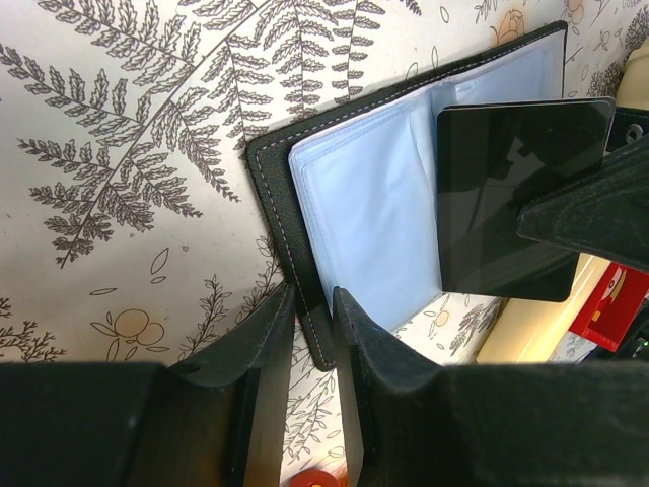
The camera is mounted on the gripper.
Find the distance between the point at (157, 229) and the point at (142, 16). Give it in mm.
Answer:
Approximately 57 mm.
At what distance from the camera does the point at (517, 341) appear, in mm?
Answer:
About 216 mm from the camera.
Where along the depth axis is the thin black credit card, counting from the camera, in mm?
Answer:
Somewhere near 152 mm.
